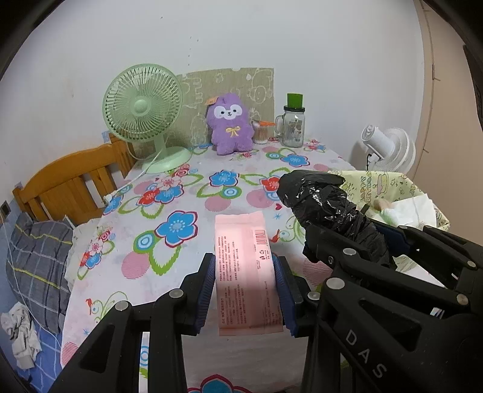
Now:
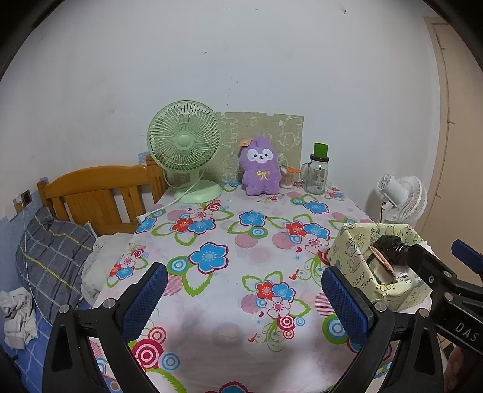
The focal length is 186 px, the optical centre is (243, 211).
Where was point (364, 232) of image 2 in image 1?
[353, 181]
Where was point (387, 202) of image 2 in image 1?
[372, 154]
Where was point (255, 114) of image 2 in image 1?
[220, 71]
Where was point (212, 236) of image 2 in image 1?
[180, 203]
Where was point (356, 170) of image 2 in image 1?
[336, 122]
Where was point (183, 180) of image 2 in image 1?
[151, 150]
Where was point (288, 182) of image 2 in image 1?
[262, 137]
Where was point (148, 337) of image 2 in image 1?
hidden
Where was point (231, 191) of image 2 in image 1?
[201, 153]
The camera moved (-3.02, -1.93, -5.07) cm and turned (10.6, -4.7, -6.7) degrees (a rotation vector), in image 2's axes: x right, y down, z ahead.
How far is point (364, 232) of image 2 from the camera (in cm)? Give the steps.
Match in image 1: (353, 181)
Lens distortion: too large to triangulate
Estimated depth ≈ 29.9 cm
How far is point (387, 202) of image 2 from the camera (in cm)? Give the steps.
Match in image 1: (372, 154)
Lens distortion: too large to triangulate
Estimated depth ≈ 68.7 cm
